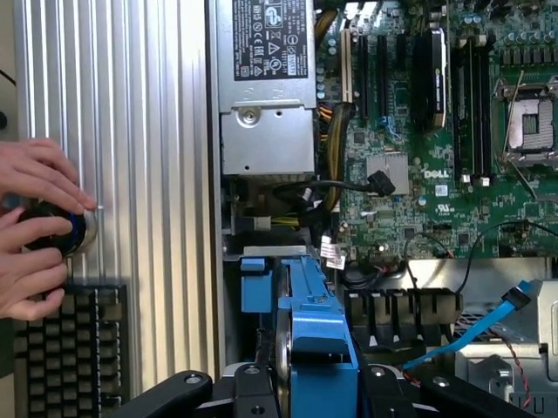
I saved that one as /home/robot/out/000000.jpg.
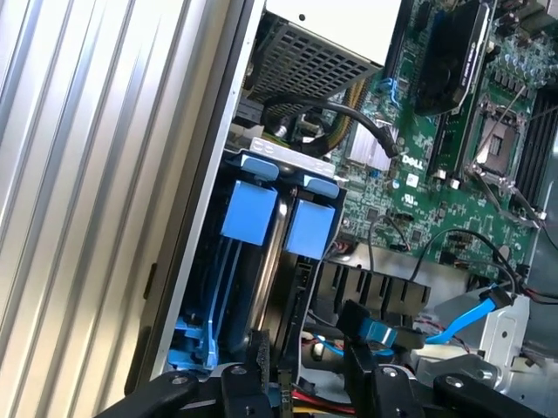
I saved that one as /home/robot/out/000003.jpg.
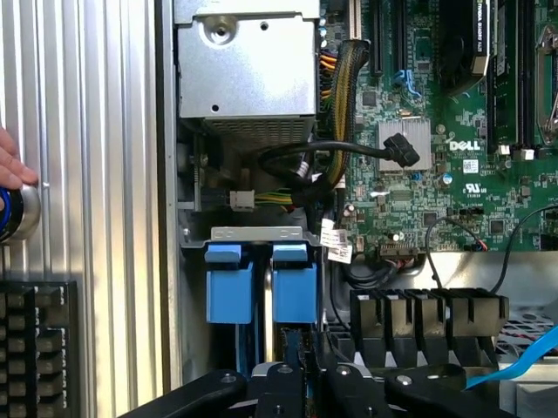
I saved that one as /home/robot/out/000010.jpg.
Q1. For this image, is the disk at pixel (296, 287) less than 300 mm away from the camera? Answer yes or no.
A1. Yes

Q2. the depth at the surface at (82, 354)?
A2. 330 mm

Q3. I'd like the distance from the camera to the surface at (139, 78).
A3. 331 mm

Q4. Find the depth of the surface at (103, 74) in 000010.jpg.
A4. 331 mm

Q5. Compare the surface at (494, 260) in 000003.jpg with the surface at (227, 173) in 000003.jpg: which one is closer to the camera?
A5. The surface at (227, 173) in 000003.jpg

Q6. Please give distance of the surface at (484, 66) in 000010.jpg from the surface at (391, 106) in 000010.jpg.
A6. 81 mm

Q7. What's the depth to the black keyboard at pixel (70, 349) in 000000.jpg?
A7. 381 mm

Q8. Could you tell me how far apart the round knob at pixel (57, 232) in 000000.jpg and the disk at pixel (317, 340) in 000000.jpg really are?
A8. 344 mm

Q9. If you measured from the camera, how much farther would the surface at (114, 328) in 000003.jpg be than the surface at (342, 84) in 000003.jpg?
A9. 98 mm

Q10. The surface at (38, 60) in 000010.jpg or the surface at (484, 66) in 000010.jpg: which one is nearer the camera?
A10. The surface at (484, 66) in 000010.jpg

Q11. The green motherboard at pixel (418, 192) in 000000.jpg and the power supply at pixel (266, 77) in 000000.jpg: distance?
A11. 227 mm

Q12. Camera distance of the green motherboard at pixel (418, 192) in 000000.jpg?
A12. 376 mm

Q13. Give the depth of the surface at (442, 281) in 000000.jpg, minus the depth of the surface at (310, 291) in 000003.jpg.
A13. 209 mm

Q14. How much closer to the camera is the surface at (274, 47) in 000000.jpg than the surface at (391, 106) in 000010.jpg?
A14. 68 mm

